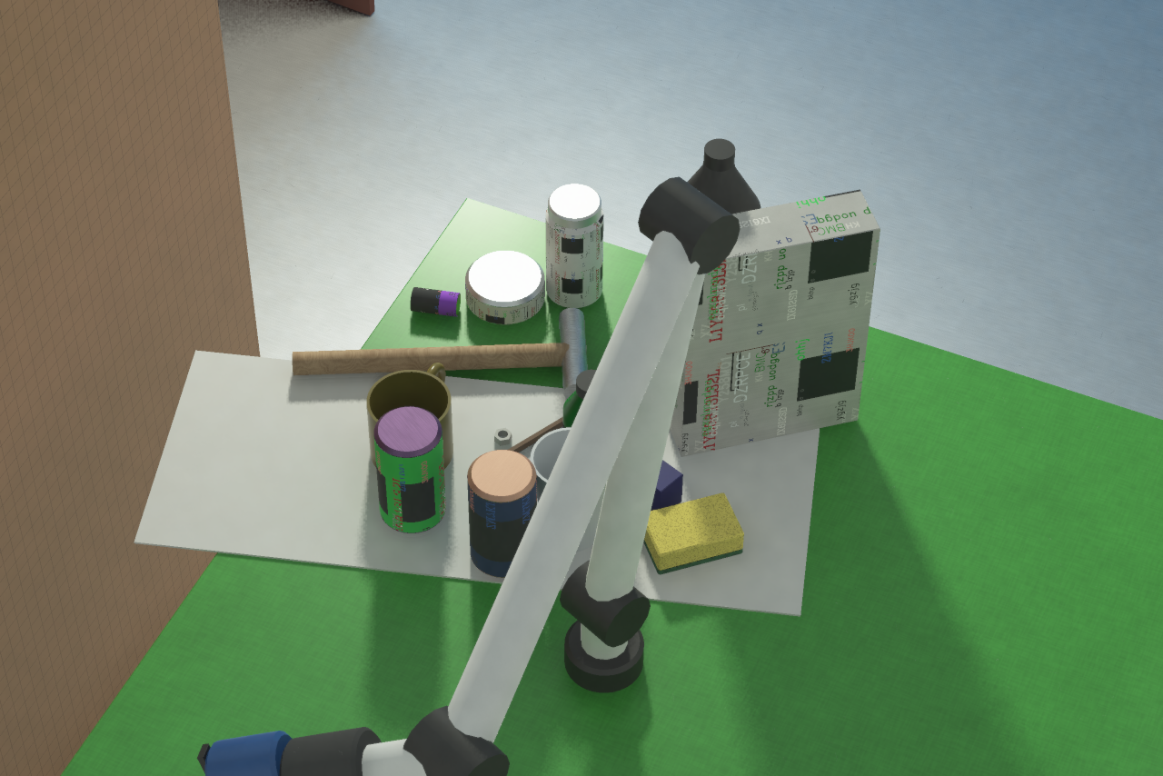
(1) What's the z-distance of the battery near (435, 302) from the camera? In metres, please. Tell me briefly.
Solution: 2.87 metres, roughly.
(2) How far is pixel (422, 355) from me, looking through this camera? In metres, please. Tell me briefly.
Solution: Its depth is about 2.81 metres.
(3) what depth is the nut near (502, 432) at
In metres, please. Tell me briefly.
Solution: Around 2.77 metres.
(4) How far back from the lens is the can near (499, 508)? In metres, please. Tell me briefly.
Solution: It's roughly 2.56 metres from the lens.
